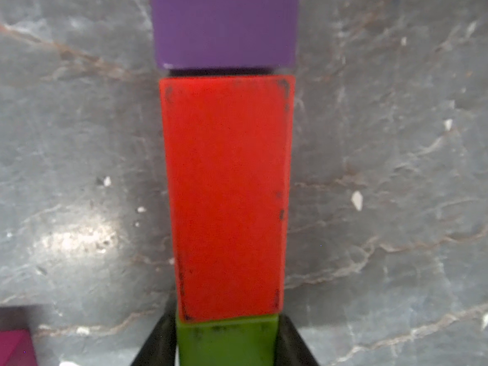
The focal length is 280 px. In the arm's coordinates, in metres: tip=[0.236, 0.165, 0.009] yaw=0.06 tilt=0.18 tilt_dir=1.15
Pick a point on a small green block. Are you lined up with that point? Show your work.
Small green block: pixel (225, 357)
Going straight down, the gripper lands at: (229, 326)
Offset right in the image ~ -0.002 m
Offset up in the image ~ 0.003 m
Image right, in the arm's axes = (cos(yaw), sin(yaw)) = (cos(0.06), sin(0.06)) = (0.998, 0.060)
Image up, in the arm's axes = (-sin(yaw), cos(yaw)) = (-0.060, 0.998)
Move = offset right * image right + offset up * image up = -0.002 * (0.998, 0.060) + 0.003 * (-0.060, 0.998) = (-0.002, 0.003) m
Target = tip + move = (0.236, 0.165) + (-0.002, 0.003) = (0.234, 0.168) m
Distance to move = sqrt((-0.002)**2 + 0.003**2) = 0.004 m
Lined up (within 0.02 m)? 0.004 < 0.02, so yes
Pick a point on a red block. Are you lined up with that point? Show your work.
Red block: pixel (228, 198)
Going straight down, the gripper lands at: (229, 326)
Offset right in the image ~ -0.002 m
Offset up in the image ~ 0.050 m
Image right, in the arm's axes = (cos(yaw), sin(yaw)) = (cos(0.06), sin(0.06)) = (0.998, 0.060)
Image up, in the arm's axes = (-sin(yaw), cos(yaw)) = (-0.060, 0.998)
Move = offset right * image right + offset up * image up = -0.002 * (0.998, 0.060) + 0.050 * (-0.060, 0.998) = (-0.005, 0.050) m
Target = tip + move = (0.236, 0.165) + (-0.005, 0.050) = (0.231, 0.215) m
Distance to move = sqrt((-0.005)**2 + 0.050**2) = 0.050 m
Lined up (within 0.02 m)? 0.050 >= 0.02, so no
